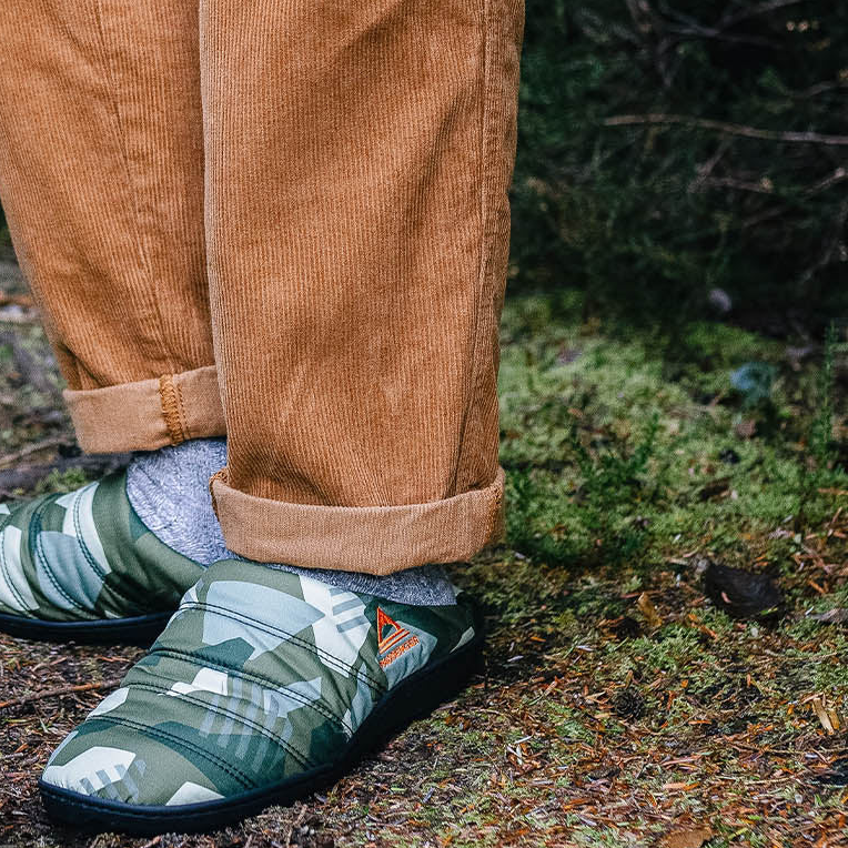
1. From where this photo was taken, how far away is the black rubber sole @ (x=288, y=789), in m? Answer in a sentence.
The black rubber sole @ (x=288, y=789) has a depth from the camera of 1.16 metres.
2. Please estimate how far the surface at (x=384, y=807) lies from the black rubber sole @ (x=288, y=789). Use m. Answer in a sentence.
distance from the surface at (x=384, y=807) to the black rubber sole @ (x=288, y=789) is roughly 0.06 metres
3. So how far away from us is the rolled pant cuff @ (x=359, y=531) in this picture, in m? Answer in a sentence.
The rolled pant cuff @ (x=359, y=531) is at a depth of 1.18 metres.
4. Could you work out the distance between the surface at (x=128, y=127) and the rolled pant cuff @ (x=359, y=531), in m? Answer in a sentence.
The distance separating the surface at (x=128, y=127) and the rolled pant cuff @ (x=359, y=531) is roughly 0.31 metres.
